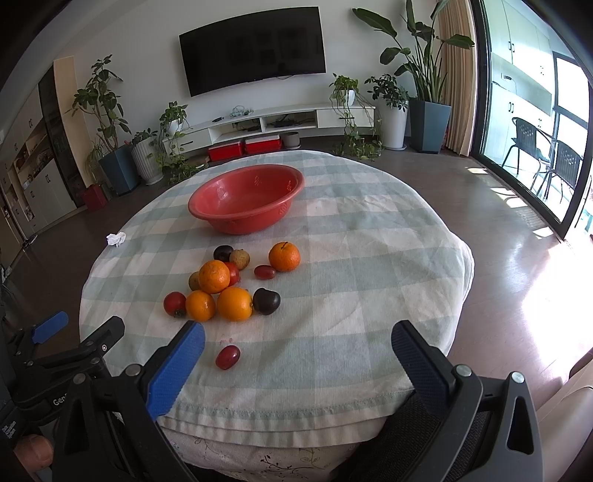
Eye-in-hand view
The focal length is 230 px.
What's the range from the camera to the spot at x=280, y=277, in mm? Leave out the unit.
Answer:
283
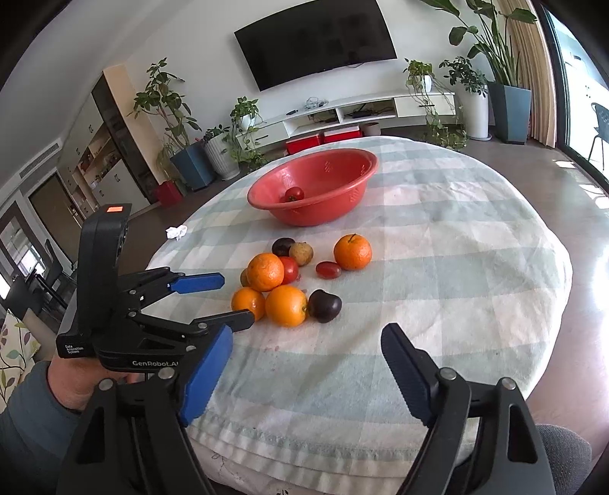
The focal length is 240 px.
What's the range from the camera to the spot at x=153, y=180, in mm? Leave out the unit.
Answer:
2677
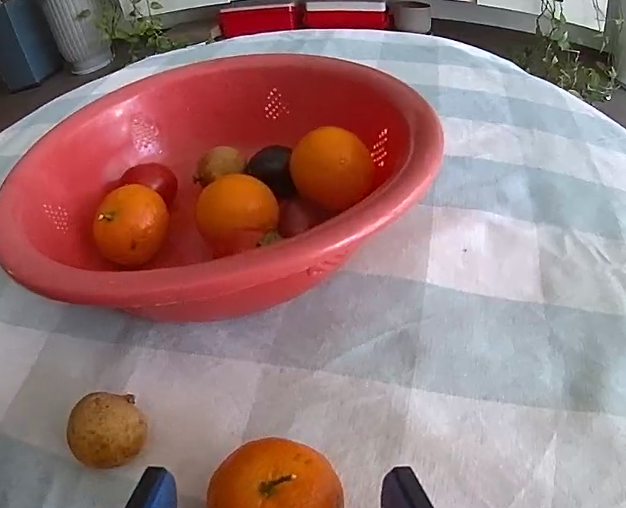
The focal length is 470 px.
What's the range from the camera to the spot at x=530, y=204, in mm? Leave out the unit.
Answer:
230
